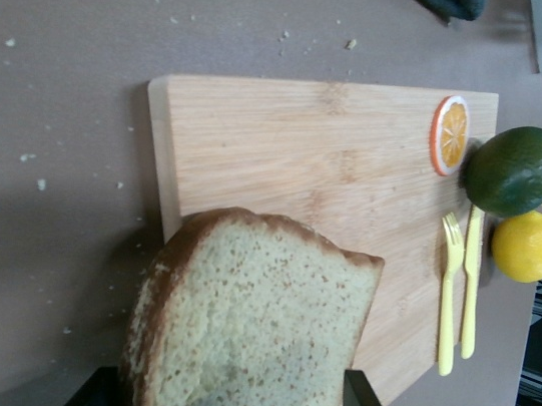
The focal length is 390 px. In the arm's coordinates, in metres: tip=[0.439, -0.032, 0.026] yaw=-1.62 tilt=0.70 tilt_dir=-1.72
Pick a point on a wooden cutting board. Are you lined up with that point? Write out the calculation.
Wooden cutting board: at (331, 155)
Where the gripper would land if lowered vertically: (235, 379)
Offset right in the image ≈ 0.079 m
Offset up in the image ≈ 0.094 m
Image right, in the arm's axes = (cos(yaw), sin(yaw)) = (cos(-1.62), sin(-1.62)) = (-0.049, -0.999)
Image up, in the arm's axes = (-sin(yaw), cos(yaw)) = (0.999, -0.049)
Move = offset right × image right + offset up × image up = 0.079 × (-0.049, -0.999) + 0.094 × (0.999, -0.049) = (0.090, -0.084) m
Target = tip + move = (0.439, -0.032) + (0.090, -0.084) = (0.529, -0.116) m
Distance to move = √(0.090² + (-0.084)²) = 0.123 m
Lined up (within 0.02 m)? 0.123 ≥ 0.02, so no
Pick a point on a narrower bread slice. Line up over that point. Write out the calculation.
Narrower bread slice: at (248, 321)
Where the gripper would land if lowered vertically: (235, 379)
Offset right in the image ≈ 0.008 m
Offset up in the image ≈ 0.023 m
Image right, in the arm's axes = (cos(yaw), sin(yaw)) = (cos(-1.62), sin(-1.62)) = (-0.049, -0.999)
Image up, in the arm's axes = (-sin(yaw), cos(yaw)) = (0.999, -0.049)
Move = offset right × image right + offset up × image up = 0.008 × (-0.049, -0.999) + 0.023 × (0.999, -0.049) = (0.023, -0.009) m
Target = tip + move = (0.439, -0.032) + (0.023, -0.009) = (0.462, -0.041) m
Distance to move = √(0.023² + (-0.009)²) = 0.025 m
Lined up to begin with (within 0.02 m)? 0.025 ≥ 0.02, so no
